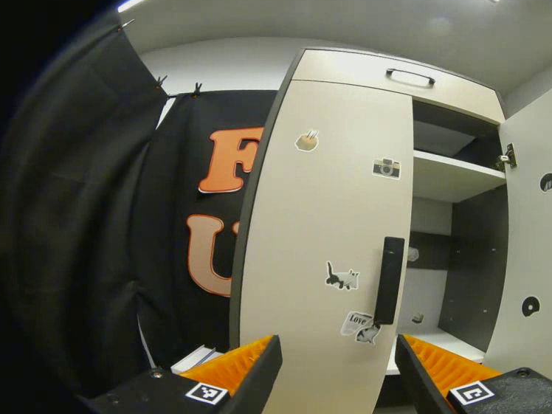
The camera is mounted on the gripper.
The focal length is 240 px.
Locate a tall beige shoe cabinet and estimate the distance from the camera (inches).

(327,249), 13 in

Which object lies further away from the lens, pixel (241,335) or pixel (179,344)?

Pixel (179,344)

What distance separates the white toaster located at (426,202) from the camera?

I can't answer that: there isn't a white toaster in the photo.

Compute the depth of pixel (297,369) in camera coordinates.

Approximately 12 in

